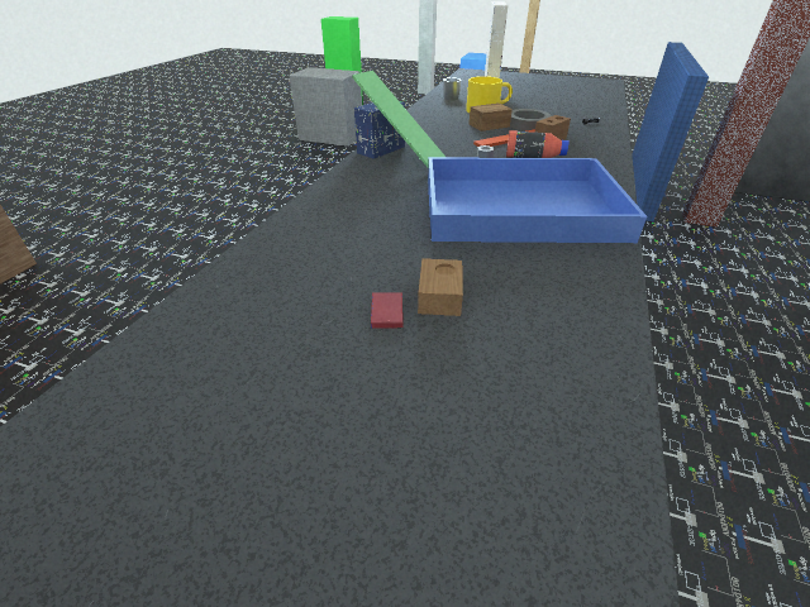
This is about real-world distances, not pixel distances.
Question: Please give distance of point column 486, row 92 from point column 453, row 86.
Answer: 16.6 cm

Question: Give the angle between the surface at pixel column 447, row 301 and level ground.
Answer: 90 deg

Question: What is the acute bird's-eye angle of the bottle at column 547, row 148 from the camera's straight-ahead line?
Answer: 78 deg

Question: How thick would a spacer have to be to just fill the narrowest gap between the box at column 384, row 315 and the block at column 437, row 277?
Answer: 1.8 cm

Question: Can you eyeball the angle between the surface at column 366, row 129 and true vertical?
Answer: 0 deg

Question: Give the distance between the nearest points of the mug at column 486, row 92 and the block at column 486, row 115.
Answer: 4.9 cm

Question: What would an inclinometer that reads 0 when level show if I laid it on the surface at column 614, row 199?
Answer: 90 deg

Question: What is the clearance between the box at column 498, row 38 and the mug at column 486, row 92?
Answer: 5.0 cm

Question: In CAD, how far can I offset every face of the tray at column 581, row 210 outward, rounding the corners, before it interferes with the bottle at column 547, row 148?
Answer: 8.6 cm

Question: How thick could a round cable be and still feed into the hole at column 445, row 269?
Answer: 2.6 cm

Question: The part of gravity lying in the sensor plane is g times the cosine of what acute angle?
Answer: 38 deg

